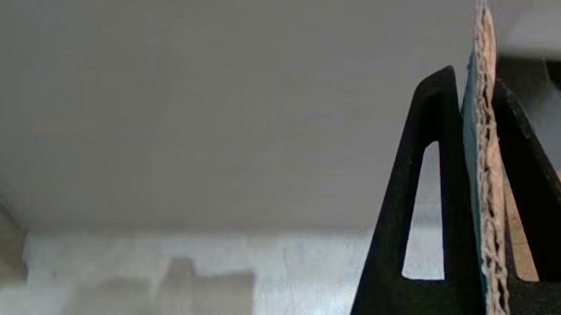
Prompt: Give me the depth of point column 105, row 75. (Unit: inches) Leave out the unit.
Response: 18.1

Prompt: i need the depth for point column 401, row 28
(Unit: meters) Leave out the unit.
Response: 0.402

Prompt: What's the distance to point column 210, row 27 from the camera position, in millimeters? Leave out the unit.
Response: 407

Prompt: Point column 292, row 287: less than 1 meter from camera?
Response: yes

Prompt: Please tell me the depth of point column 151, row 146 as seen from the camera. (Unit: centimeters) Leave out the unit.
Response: 57.2

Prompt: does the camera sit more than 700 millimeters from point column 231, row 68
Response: no

